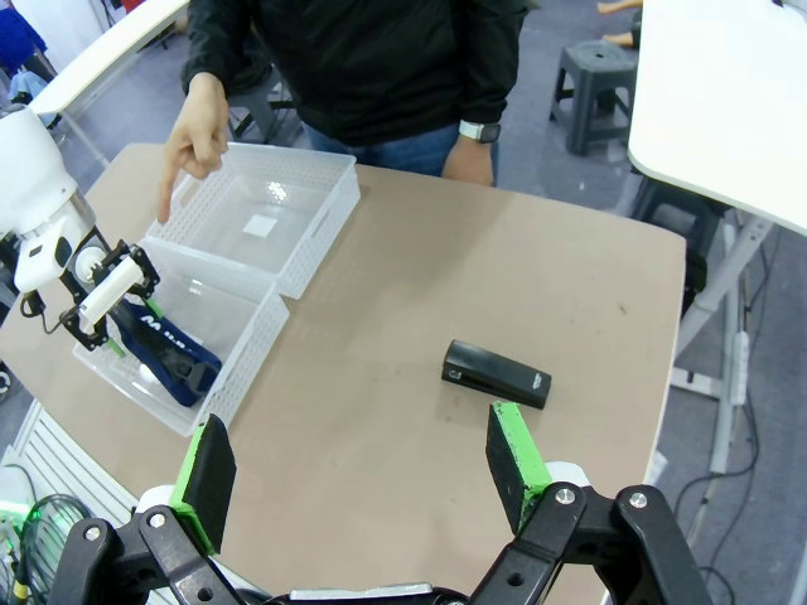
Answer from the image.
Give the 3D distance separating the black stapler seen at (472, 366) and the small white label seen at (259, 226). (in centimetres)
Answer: 41.4
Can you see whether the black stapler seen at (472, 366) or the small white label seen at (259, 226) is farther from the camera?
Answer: small white label
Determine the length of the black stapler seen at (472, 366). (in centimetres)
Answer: 11.0
